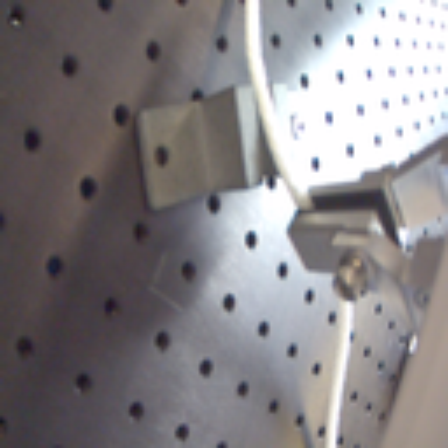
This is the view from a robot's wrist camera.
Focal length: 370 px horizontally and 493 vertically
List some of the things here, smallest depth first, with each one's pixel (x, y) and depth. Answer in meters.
white cable: [253, 40], 0.140 m
grey metal bracket: [197, 148], 0.149 m

